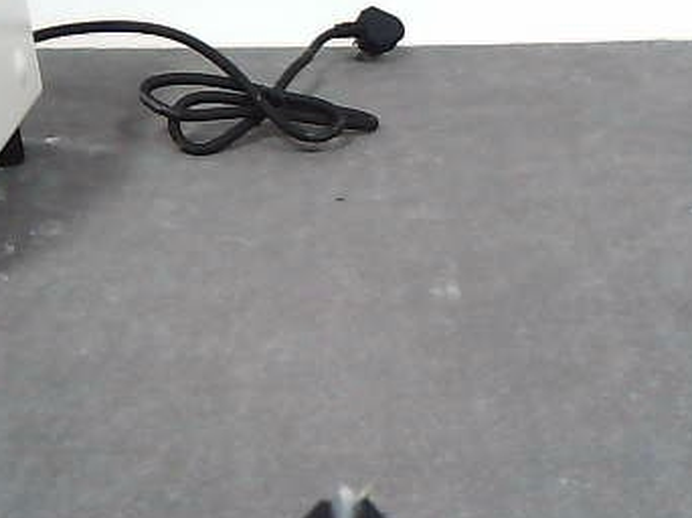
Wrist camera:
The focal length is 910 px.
Question: How much farther off is point x=217, y=247 than point x=603, y=407? Roughly is fine.
Answer: 110 millimeters

Question: How much farther off is point x=628, y=152 than point x=11, y=326? Roughly is fine.
Answer: 183 millimeters

Question: How much farther off is point x=282, y=69 than point x=599, y=330? Roughly is fine.
Answer: 312 millimeters

Question: How much distance separates the camera from point x=314, y=33? Roughly is fine.
Answer: 757 millimeters

